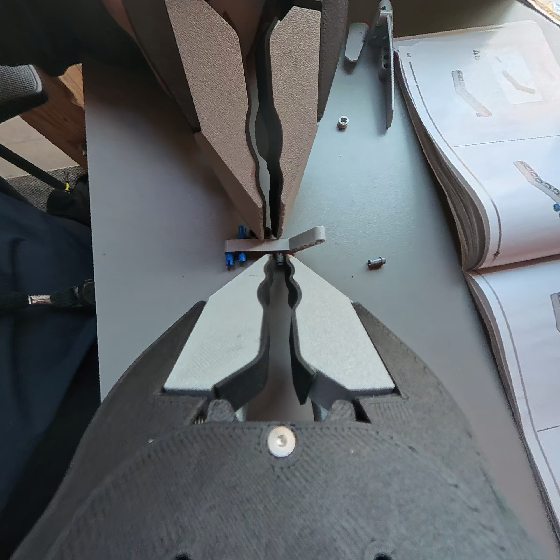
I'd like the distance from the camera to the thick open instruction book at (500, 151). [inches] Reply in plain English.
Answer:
Roughly 6.0 inches.
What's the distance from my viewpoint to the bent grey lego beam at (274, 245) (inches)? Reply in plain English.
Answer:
Close to 5.9 inches.
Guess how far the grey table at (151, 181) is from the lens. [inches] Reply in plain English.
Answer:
The camera is 6.5 inches from the grey table at (151, 181).
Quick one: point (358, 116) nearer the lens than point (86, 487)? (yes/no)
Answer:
No
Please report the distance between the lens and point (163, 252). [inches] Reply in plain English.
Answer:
Roughly 6.2 inches from the viewpoint.
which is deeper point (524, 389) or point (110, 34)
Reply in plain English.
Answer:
Point (110, 34), by depth.
